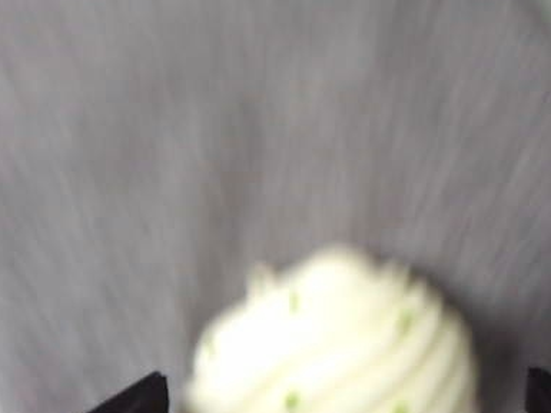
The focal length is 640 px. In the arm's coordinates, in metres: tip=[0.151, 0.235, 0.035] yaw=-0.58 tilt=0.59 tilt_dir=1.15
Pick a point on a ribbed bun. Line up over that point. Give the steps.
Ribbed bun: at (332, 397)
Going straight down, the gripper lands at: (351, 392)
Offset right in the picture: about -0.002 m
Offset up in the picture: about 0.000 m
Picture right, in the arm's axes = (cos(yaw), sin(yaw)) = (cos(-0.58), sin(-0.58)) = (0.836, -0.548)
Picture up, in the arm's axes = (-sin(yaw), cos(yaw)) = (0.548, 0.836)
Move = offset right * picture right + offset up * picture up = -0.002 * (0.836, -0.548) + 0.000 * (0.548, 0.836) = (-0.002, 0.001) m
Target = tip + move = (0.151, 0.235) + (-0.002, 0.001) = (0.149, 0.236) m
Distance to move = sqrt((-0.002)^2 + 0.001^2) = 0.002 m
Lined up already (within 0.02 m)? 0.002 < 0.02, so yes
